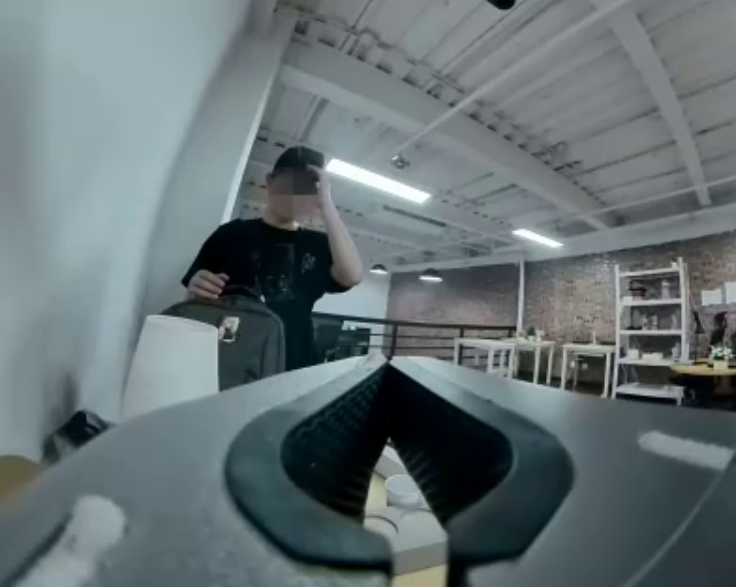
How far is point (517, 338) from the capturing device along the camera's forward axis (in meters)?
4.590

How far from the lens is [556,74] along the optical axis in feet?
4.781

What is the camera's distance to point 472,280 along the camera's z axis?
4932mm

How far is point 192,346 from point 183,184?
1.061 meters

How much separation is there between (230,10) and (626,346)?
17.980 ft

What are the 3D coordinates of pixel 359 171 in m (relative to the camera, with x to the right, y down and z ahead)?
(-0.087, -1.142, 2.489)

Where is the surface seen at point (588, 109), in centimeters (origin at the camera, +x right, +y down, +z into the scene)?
(195.5, -150.5, 172.0)

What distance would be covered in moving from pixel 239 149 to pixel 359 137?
2022mm

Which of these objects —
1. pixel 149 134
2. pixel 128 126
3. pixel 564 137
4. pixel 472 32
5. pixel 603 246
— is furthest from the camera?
pixel 603 246

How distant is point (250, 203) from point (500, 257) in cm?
455.9

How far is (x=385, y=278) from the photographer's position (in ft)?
16.289

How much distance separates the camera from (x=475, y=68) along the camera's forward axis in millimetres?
1621

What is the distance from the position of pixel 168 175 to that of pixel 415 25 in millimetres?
1783

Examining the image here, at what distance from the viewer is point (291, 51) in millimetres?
1493

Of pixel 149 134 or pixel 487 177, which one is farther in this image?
pixel 487 177

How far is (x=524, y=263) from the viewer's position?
488.7 centimetres

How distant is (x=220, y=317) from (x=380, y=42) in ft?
6.845

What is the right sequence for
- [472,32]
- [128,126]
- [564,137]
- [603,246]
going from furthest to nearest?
[603,246] > [564,137] > [472,32] > [128,126]

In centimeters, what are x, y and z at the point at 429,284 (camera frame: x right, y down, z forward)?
(111.5, -15.4, 515.3)

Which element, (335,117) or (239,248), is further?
(335,117)

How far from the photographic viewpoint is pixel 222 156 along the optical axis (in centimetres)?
116.3

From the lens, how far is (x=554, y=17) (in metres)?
1.020

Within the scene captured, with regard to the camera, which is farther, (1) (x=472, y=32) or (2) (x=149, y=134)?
(1) (x=472, y=32)
